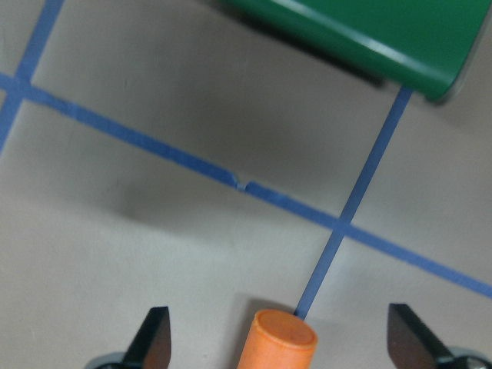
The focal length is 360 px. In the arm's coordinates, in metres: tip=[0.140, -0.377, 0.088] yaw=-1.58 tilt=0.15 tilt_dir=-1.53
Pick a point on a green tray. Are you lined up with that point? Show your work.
Green tray: at (413, 42)
Where the gripper would land: (247, 253)
Gap right in the picture: about 0.078 m
Gap up in the picture: about 0.125 m
Picture right, in the arm's axes = (cos(yaw), sin(yaw)) = (cos(-1.58), sin(-1.58)) = (-0.009, -1.000)
Picture up, in the arm's axes = (-sin(yaw), cos(yaw)) = (1.000, -0.009)
Move = gap right * picture right + gap up * picture up = 0.078 * (-0.009, -1.000) + 0.125 * (1.000, -0.009) = (0.124, -0.079) m
Target = tip + move = (0.140, -0.377) + (0.124, -0.079) = (0.264, -0.456) m
Distance to move = sqrt(0.124^2 + (-0.079)^2) = 0.147 m
Lined up (within 0.02 m)? 0.147 >= 0.02, so no
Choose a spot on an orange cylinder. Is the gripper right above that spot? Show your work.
Orange cylinder: at (280, 341)
Where the gripper would land: (247, 253)
Gap right in the picture: about 0.013 m
Gap up in the picture: about -0.042 m
Picture right, in the arm's axes = (cos(yaw), sin(yaw)) = (cos(-1.58), sin(-1.58)) = (-0.009, -1.000)
Picture up, in the arm's axes = (-sin(yaw), cos(yaw)) = (1.000, -0.009)
Move = gap right * picture right + gap up * picture up = 0.013 * (-0.009, -1.000) + (-0.042) * (1.000, -0.009) = (-0.042, -0.013) m
Target = tip + move = (0.140, -0.377) + (-0.042, -0.013) = (0.098, -0.390) m
Distance to move = sqrt((-0.042)^2 + (-0.013)^2) = 0.044 m
Lined up (within 0.02 m)? 0.044 >= 0.02, so no
